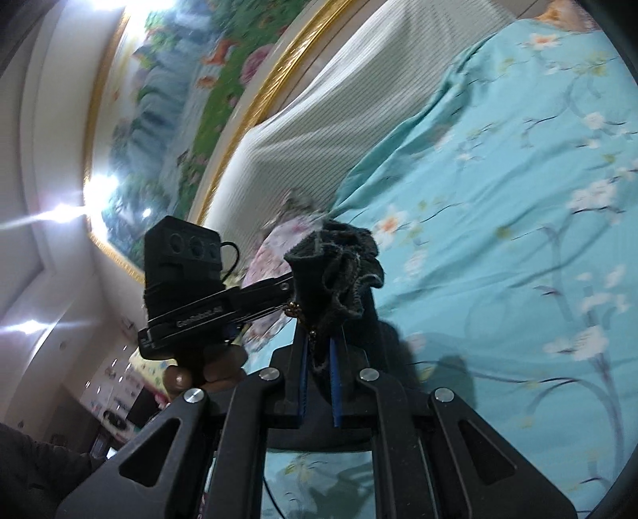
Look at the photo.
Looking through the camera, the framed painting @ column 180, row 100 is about 74.0 cm away.
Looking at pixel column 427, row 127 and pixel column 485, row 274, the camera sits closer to pixel column 485, row 274.
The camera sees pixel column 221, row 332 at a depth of 16.0 cm.
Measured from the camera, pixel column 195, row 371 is 15.9 cm away.
